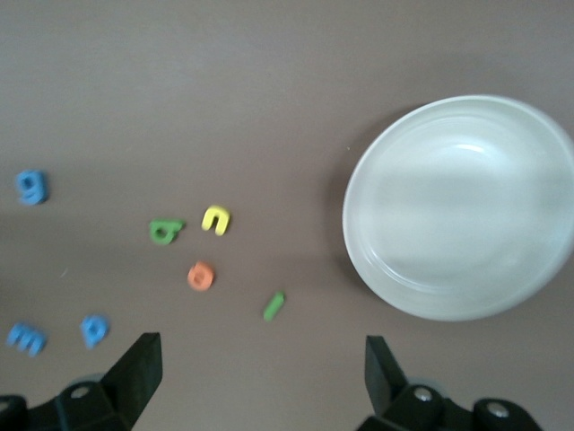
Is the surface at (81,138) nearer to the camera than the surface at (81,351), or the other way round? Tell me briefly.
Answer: The surface at (81,138), I think.
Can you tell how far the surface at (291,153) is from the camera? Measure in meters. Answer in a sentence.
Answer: It's 0.319 m away.
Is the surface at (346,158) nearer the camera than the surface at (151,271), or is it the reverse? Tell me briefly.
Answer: the surface at (346,158)
